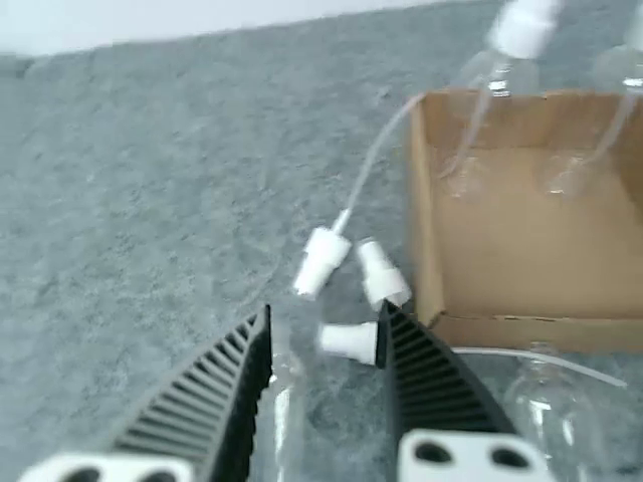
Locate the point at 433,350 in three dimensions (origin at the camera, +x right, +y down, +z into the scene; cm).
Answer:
(2.6, 2.5, 10.6)

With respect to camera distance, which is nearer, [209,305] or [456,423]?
[456,423]

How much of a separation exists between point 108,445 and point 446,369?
68 millimetres

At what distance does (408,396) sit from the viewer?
9.1 centimetres

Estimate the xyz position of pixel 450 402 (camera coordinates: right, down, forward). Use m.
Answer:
(0.025, 0.031, 0.089)

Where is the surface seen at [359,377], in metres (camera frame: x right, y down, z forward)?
(0.019, 0.069, 0.235)

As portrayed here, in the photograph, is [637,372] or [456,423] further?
[637,372]

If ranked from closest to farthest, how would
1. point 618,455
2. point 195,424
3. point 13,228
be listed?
point 195,424, point 618,455, point 13,228

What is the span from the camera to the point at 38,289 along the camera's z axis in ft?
0.88

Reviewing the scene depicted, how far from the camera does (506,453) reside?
7.4cm

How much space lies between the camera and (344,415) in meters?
0.23

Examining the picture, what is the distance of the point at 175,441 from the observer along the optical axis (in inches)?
3.13

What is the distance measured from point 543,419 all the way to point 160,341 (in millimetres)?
200

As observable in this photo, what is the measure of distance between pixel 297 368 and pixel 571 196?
0.639ft

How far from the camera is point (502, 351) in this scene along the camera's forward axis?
23.3 centimetres

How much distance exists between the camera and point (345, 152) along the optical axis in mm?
304

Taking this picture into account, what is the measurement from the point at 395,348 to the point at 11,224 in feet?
0.94

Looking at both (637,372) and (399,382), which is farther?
(637,372)

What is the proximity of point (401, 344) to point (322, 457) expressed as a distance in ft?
0.45

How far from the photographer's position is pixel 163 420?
84mm

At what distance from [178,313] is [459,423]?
20.3 centimetres

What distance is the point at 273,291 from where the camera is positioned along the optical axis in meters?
0.26

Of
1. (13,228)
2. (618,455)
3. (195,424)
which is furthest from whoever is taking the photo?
(13,228)
